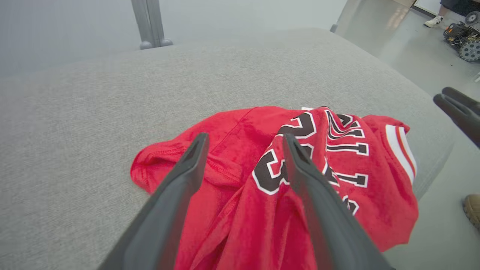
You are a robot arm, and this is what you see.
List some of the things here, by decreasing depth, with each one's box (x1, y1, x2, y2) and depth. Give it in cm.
- white sneaker: [424, 16, 444, 28], 235.2 cm
- red jersey: [131, 107, 418, 270], 16.0 cm

